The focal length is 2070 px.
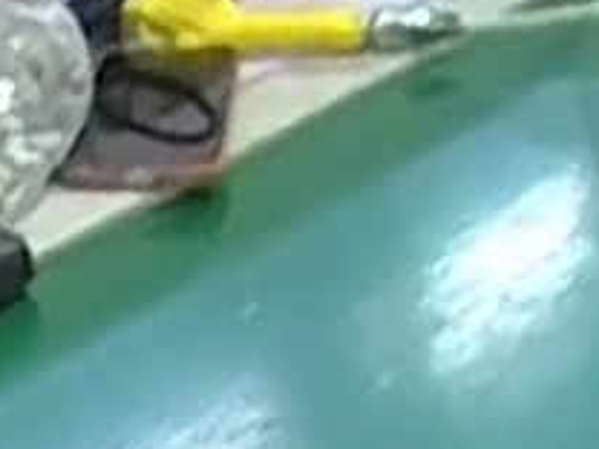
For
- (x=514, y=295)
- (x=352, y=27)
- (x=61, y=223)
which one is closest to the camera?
(x=514, y=295)

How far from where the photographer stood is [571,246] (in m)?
0.92

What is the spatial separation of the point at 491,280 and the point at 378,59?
29.9 centimetres

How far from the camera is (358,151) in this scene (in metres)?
1.20

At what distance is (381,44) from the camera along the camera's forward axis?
46.46 inches

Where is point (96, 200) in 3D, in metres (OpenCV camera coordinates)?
(-0.098, -0.012, 1.001)

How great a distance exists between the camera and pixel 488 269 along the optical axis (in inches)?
36.30

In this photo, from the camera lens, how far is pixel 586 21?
45.65 inches

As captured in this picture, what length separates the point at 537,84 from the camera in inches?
46.75

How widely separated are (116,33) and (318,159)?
137 mm

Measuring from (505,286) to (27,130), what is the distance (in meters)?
0.24

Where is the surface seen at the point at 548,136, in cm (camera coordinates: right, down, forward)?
(14.1, -5.0, 120.6)

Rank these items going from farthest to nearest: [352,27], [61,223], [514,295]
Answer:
[352,27] > [61,223] > [514,295]

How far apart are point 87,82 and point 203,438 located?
287 mm

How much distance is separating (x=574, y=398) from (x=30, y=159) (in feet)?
0.91

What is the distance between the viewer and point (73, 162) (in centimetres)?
100.5

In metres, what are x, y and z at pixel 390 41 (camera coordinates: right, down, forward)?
(0.050, -0.102, 1.178)

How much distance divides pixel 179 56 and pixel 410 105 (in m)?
0.13

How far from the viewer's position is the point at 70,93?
1.01m

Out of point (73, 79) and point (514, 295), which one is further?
point (73, 79)

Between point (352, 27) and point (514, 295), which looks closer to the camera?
point (514, 295)

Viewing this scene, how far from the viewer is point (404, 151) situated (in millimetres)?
1204
